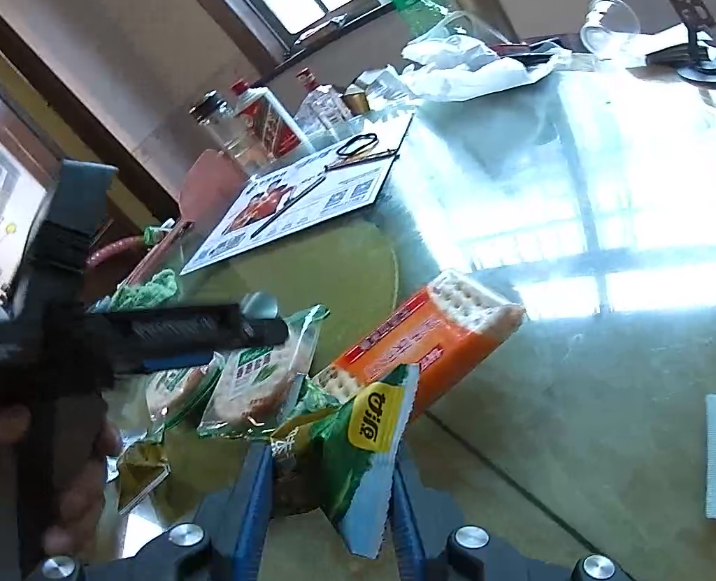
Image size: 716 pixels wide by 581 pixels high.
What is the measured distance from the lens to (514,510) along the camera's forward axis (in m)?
0.17

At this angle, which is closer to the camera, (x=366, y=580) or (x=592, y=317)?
(x=366, y=580)

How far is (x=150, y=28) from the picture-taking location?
1.38 metres

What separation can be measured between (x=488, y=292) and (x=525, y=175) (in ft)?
0.52

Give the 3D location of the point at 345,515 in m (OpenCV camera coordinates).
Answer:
(-0.003, 0.056, 0.097)

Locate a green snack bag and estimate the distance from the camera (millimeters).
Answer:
(352, 447), 109 millimeters

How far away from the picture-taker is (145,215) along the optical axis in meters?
1.75

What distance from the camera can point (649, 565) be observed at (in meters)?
0.11

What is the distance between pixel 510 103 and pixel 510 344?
0.31 m

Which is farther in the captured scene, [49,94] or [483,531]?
[49,94]

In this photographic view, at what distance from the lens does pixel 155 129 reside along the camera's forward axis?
5.740ft

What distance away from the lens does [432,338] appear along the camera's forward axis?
0.21 metres

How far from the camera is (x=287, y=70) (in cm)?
146.3

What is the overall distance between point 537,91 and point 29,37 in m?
2.10

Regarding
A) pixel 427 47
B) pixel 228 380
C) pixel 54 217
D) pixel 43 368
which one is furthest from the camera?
pixel 427 47

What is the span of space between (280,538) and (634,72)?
0.54 meters

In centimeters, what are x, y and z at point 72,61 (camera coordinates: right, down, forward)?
(-124.3, -110.6, 142.9)

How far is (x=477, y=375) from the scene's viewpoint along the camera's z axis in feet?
0.76
